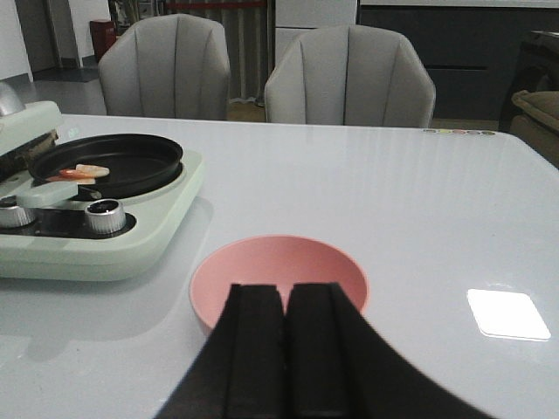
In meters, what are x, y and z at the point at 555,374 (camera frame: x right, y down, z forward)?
(0.209, 0.132, 0.324)

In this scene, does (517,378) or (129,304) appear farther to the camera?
(129,304)

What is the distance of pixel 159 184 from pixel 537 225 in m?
0.45

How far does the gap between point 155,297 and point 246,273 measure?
93mm

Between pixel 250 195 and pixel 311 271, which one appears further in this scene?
pixel 250 195

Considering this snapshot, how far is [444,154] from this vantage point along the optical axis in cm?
75.6

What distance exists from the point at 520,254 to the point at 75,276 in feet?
1.48

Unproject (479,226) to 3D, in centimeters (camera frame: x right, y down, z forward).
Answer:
(24.5, 3.3, 52.6)

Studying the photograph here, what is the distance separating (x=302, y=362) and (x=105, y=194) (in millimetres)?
400

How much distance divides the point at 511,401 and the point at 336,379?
0.963 feet

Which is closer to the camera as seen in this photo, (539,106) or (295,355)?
(295,355)

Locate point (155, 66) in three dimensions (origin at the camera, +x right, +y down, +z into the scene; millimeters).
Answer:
(-448, -487, 1588)

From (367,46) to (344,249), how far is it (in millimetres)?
950

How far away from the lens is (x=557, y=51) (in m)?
1.72

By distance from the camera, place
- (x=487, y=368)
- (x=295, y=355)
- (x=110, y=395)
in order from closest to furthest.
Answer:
(x=295, y=355) < (x=110, y=395) < (x=487, y=368)

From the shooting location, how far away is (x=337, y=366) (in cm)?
8.2

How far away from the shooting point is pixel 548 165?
27.97 inches

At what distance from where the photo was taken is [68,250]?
36.5 cm

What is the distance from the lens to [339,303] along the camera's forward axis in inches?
3.93

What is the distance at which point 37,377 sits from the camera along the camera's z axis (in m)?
0.32

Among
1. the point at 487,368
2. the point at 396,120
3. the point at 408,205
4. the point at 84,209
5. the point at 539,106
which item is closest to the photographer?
the point at 487,368

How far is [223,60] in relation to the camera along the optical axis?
147.2 centimetres

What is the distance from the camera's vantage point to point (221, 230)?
51.1 centimetres
